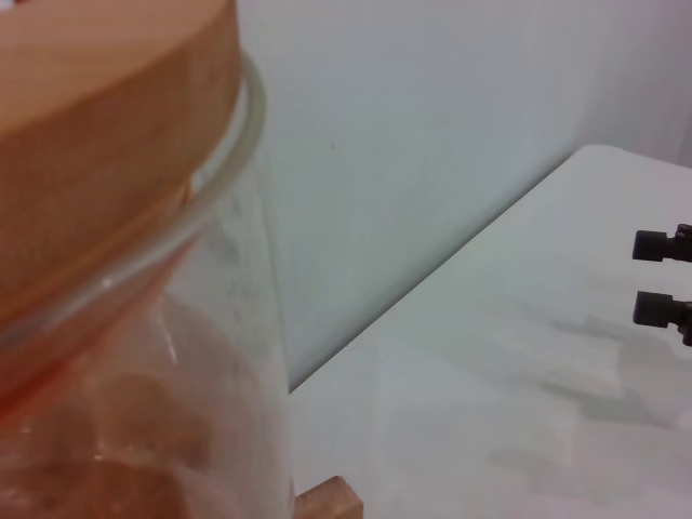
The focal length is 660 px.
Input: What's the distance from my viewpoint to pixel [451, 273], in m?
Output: approx. 0.556 metres
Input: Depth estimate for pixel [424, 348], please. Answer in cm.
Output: approx. 48.7 centimetres
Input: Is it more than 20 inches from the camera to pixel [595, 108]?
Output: yes
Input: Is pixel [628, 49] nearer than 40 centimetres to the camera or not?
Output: no
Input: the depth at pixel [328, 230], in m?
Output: approx. 0.434 metres
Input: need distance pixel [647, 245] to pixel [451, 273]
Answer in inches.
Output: approx. 6.3 inches
